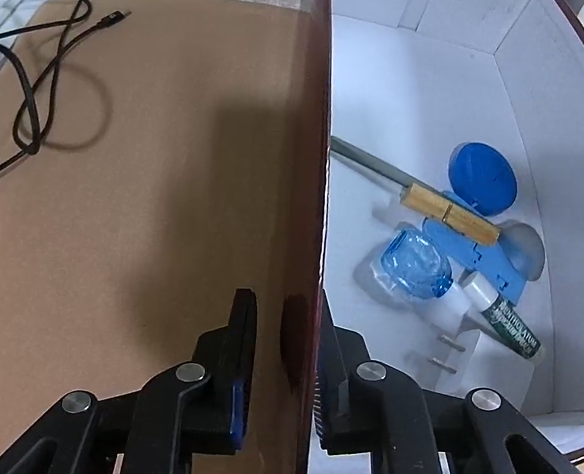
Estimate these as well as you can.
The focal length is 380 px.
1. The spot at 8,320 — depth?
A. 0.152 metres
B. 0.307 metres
A.
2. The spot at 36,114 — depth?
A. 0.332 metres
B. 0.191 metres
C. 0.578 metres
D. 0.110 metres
B.
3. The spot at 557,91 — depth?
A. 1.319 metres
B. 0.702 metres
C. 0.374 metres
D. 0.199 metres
D.
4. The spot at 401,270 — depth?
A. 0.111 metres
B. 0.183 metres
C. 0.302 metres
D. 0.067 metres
B.
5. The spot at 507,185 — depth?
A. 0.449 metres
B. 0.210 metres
B.
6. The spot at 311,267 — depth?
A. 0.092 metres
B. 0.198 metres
A.
